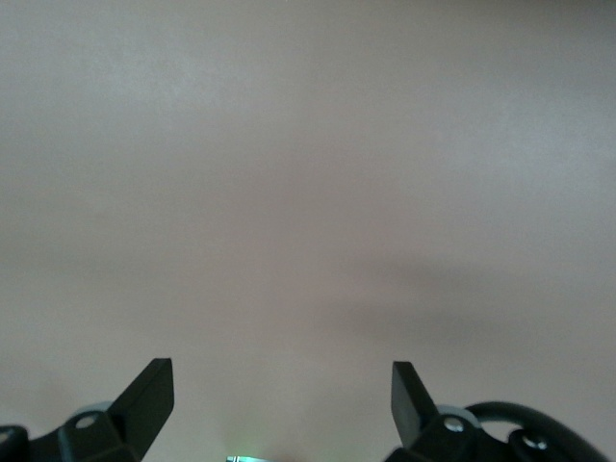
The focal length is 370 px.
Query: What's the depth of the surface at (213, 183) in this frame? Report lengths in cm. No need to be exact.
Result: 56cm.
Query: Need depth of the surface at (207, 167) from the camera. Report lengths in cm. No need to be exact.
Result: 55cm.
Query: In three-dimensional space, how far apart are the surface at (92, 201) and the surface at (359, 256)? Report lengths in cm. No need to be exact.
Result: 42cm.
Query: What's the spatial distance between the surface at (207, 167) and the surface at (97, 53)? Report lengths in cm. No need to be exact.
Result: 21cm.
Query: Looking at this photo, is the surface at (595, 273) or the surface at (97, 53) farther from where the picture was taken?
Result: The surface at (595, 273).
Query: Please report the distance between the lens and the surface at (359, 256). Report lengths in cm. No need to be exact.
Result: 58cm.
